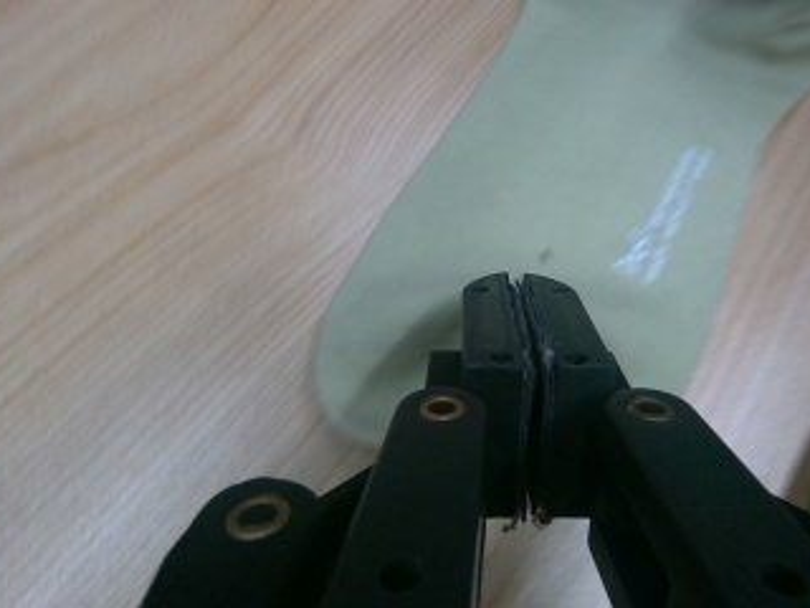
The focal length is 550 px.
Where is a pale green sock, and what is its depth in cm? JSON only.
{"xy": [580, 183], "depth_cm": 14.2}
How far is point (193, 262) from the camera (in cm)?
12.5
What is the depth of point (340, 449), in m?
0.11
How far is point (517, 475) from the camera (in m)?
0.07
